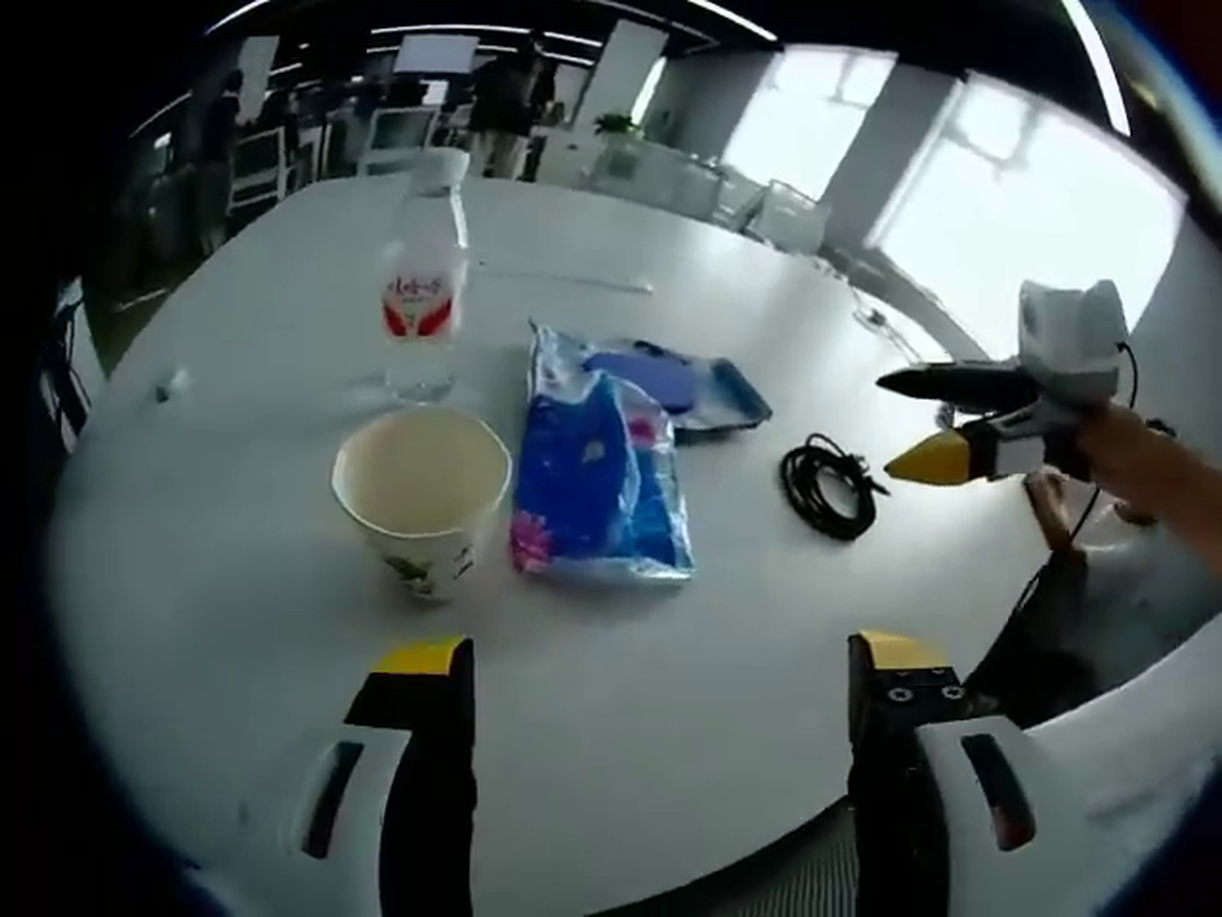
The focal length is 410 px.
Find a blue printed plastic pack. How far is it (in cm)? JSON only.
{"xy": [600, 514], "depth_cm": 22.2}
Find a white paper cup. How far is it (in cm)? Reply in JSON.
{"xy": [417, 476], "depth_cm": 16.9}
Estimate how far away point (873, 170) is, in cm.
189.7
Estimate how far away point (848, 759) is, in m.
0.191
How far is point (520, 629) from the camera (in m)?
0.190
